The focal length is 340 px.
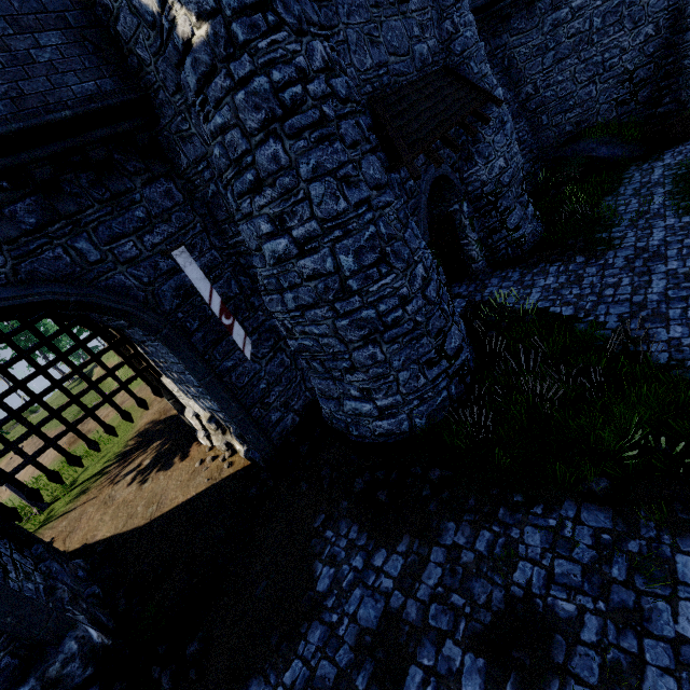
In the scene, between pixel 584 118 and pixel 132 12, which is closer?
pixel 132 12

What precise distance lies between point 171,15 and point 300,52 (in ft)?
6.67

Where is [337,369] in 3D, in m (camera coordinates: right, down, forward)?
(-0.16, 0.56, 7.99)

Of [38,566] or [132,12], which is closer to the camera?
[132,12]

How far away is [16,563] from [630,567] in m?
11.6

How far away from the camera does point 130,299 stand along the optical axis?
7012 mm

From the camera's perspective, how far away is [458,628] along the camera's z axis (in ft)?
16.4

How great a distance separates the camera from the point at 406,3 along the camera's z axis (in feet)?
28.9

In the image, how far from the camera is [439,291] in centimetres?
818

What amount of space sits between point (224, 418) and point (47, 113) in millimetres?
7493

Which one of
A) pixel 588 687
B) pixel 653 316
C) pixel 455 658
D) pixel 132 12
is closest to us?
pixel 588 687

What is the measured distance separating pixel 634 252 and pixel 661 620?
9.36 metres

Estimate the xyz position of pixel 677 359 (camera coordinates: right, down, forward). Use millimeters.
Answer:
(6538, 286, 6781)

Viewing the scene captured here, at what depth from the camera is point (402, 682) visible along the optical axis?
15.7ft

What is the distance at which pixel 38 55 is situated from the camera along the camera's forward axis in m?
5.65

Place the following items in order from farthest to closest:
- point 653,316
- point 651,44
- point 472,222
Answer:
1. point 651,44
2. point 472,222
3. point 653,316

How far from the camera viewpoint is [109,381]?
101 feet

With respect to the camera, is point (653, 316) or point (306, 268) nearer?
point (306, 268)

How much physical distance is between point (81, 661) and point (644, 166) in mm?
23066

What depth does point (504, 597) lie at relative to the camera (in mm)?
5047

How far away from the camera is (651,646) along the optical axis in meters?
4.10

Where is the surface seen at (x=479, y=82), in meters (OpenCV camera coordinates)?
(4.23, -8.27, 10.87)

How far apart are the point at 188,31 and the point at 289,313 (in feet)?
16.3
